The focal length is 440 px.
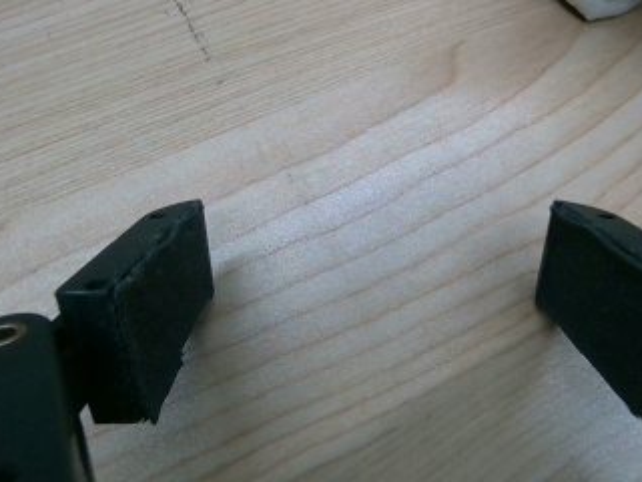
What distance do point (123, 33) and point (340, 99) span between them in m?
0.073

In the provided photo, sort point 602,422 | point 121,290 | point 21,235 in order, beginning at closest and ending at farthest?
1. point 121,290
2. point 602,422
3. point 21,235

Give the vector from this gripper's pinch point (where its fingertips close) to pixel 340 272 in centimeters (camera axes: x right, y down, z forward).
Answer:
(-1.2, 0.6, -0.5)

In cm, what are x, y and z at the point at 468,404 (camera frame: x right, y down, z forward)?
(3.2, 3.6, 9.3)

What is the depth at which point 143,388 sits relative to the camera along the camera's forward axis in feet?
0.223

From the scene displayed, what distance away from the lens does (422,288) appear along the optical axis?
0.340 feet

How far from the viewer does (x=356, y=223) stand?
4.37 inches

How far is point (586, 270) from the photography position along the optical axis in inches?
3.03

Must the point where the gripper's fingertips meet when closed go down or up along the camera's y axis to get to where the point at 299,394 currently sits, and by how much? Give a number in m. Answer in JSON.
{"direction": "down", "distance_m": 0.031}

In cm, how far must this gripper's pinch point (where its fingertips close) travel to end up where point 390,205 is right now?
1.1

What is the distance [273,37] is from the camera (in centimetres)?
13.8

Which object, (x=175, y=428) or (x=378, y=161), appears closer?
(x=175, y=428)

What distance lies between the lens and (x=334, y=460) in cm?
9.0

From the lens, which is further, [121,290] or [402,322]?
[402,322]

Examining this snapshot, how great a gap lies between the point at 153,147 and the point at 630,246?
0.114 meters

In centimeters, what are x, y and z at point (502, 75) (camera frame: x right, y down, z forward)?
(5.6, -5.1, 13.0)

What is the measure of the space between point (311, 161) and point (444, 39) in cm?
6.2

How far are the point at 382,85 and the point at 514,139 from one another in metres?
0.042

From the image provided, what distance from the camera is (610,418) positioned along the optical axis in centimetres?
9.0

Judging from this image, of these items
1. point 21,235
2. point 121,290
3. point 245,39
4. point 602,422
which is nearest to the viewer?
point 121,290

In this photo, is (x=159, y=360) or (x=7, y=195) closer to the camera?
(x=159, y=360)

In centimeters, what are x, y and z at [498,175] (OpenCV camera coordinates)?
(4.8, -1.8, 11.6)

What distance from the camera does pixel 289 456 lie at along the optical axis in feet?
0.297

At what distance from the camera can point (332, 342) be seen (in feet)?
0.326

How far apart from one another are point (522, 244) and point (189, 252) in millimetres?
79

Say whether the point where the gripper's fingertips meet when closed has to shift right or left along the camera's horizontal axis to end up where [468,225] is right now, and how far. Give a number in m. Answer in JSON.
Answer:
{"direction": "right", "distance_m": 0.021}

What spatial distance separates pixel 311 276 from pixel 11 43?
0.121 m
